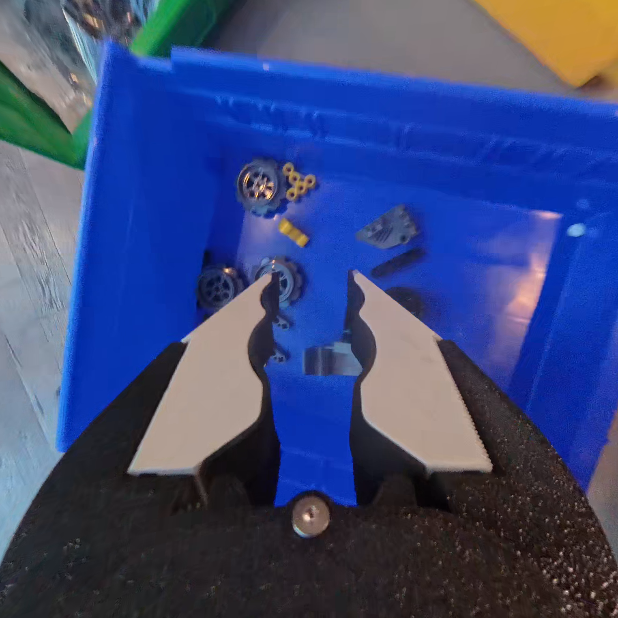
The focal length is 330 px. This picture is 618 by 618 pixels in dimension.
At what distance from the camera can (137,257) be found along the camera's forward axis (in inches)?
7.84

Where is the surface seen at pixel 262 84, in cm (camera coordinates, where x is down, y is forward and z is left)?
(-10.8, 15.8, 2.2)

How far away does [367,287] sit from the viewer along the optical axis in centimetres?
12.0

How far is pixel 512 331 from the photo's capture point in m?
0.225

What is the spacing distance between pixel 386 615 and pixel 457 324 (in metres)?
0.215

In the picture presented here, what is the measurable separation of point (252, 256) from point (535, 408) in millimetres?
228

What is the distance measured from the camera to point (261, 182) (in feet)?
0.777

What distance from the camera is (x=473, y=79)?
0.713 ft

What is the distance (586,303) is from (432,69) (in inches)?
7.24

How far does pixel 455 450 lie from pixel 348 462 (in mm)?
161

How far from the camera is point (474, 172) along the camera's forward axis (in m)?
0.189

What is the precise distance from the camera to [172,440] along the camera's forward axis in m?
0.069

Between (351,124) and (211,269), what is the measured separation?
14.2cm

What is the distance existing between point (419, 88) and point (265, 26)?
0.576 feet

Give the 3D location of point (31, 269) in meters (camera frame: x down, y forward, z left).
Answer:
(-0.140, 1.191, 0.982)

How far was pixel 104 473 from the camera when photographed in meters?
0.063

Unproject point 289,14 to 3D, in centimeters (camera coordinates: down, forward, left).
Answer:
(-21.4, 23.8, 1.4)

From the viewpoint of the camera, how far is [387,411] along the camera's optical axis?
74mm
